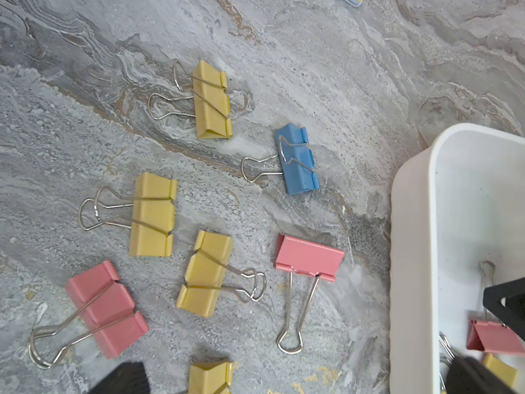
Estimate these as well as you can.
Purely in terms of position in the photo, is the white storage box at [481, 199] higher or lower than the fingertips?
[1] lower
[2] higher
2
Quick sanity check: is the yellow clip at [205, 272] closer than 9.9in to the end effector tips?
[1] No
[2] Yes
2
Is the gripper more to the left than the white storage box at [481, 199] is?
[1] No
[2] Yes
2
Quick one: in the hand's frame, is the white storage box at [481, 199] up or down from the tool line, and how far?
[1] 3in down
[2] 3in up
1
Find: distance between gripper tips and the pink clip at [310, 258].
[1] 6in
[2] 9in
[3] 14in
1
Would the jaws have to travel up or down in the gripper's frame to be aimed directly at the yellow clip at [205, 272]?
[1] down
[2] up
1
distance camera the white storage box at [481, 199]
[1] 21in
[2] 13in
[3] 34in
2
